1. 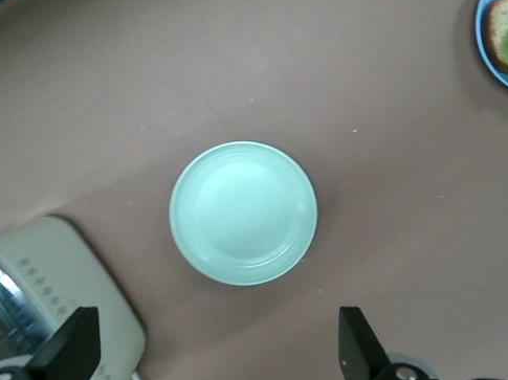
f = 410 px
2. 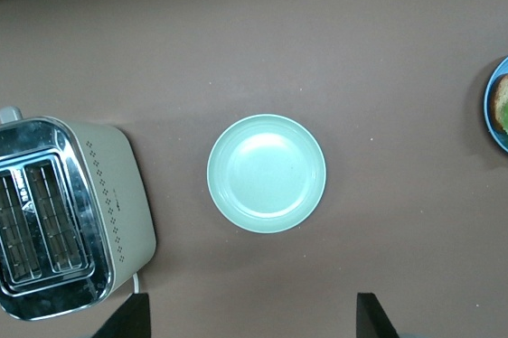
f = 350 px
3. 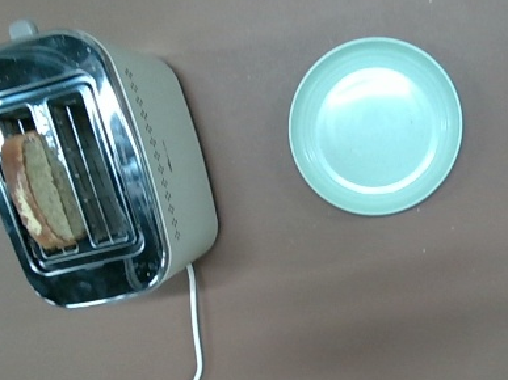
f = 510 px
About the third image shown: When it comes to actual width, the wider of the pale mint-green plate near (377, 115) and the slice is the pale mint-green plate.
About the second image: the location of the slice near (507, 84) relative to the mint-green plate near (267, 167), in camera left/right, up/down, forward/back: 40.1 cm right, 13.8 cm up and 2.1 cm back
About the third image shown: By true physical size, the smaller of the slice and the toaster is the slice.
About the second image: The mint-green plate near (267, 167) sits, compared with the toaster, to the right in the photo.
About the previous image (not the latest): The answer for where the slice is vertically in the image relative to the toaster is up.
